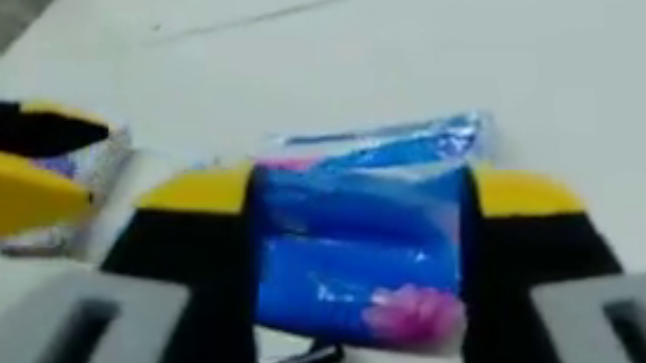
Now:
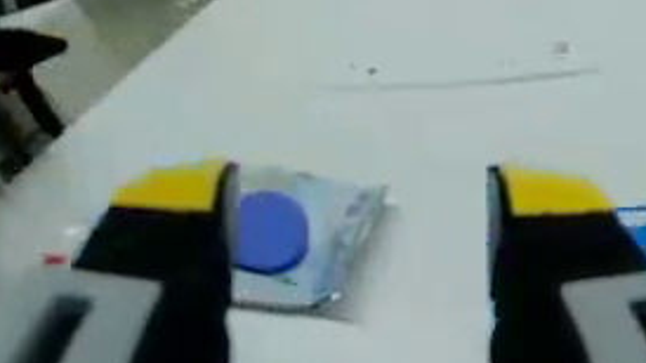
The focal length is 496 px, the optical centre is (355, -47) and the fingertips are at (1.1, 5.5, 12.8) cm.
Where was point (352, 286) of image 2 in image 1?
[93, 228]
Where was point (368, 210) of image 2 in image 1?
[106, 153]
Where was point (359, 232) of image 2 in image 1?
[94, 173]
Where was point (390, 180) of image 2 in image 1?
[134, 124]
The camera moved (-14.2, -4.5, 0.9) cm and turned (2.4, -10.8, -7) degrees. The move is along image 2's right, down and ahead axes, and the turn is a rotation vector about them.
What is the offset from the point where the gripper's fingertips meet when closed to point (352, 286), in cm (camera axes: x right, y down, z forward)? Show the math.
Match in image 1: (93, 228)
Lens distortion: too large to triangulate
Depth ≈ 27.2 cm
Right of the camera ≈ -0.3 cm
Down from the camera ≈ 21.9 cm
From the fingertips = (right, down, depth) - fingertips = (-0.3, 21.9, 27.2) - (1.1, 5.5, 12.8) = (-1.4, 16.4, 14.4) cm
Would closing now pinch that exact spot? no
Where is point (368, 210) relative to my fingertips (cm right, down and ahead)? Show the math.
Match in image 1: (106, 153)
Lens distortion: too large to triangulate
Depth ≈ 30.9 cm
Right of the camera ≈ 0.9 cm
Down from the camera ≈ 17.8 cm
From the fingertips = (right, down, depth) - fingertips = (0.9, 17.8, 30.9) - (1.1, 5.5, 12.8) = (-0.2, 12.3, 18.1) cm
Would closing now pinch that exact spot? no
